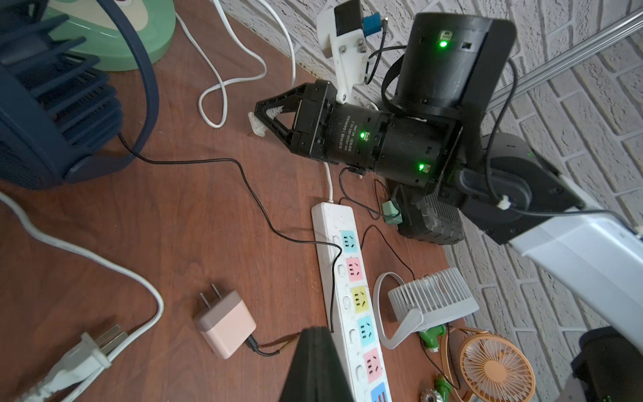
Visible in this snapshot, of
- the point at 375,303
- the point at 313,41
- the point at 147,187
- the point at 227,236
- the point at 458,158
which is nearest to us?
the point at 458,158

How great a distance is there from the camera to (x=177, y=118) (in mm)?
260

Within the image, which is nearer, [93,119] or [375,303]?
[93,119]

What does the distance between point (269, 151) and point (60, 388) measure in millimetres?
284

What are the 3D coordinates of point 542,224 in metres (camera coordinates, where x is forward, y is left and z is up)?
(0.201, -0.202, -0.016)

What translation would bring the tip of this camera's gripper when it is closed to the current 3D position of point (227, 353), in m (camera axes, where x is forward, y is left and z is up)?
(0.109, 0.082, -0.075)

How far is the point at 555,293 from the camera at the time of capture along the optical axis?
0.58m

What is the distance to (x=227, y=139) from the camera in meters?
0.29

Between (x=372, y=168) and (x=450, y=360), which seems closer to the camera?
(x=372, y=168)

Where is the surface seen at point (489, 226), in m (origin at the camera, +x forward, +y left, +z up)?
(0.222, -0.170, -0.019)

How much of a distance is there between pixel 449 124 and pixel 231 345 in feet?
0.88

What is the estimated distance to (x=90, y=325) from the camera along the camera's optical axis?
16.9 cm

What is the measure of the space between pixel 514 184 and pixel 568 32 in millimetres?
648

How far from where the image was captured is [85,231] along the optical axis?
0.18m

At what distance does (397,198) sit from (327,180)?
0.744 feet

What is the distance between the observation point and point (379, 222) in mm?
493

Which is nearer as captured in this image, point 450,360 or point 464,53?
point 464,53

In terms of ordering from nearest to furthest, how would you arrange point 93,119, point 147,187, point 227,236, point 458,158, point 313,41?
point 93,119 < point 458,158 < point 147,187 < point 227,236 < point 313,41

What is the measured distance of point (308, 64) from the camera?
0.50 m

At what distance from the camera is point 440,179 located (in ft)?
0.74

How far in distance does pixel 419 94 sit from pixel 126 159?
0.27 metres

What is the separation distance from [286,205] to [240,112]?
0.14 metres

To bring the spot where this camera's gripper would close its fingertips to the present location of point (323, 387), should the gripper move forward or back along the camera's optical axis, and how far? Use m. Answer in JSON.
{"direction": "back", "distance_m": 0.035}

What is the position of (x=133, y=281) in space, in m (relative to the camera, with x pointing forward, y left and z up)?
(0.192, 0.158, -0.061)

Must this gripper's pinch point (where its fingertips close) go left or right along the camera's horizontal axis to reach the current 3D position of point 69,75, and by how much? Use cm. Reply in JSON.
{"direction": "left", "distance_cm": 13.4}

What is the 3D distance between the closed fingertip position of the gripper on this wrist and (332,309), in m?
0.23

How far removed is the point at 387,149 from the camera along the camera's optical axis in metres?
0.21
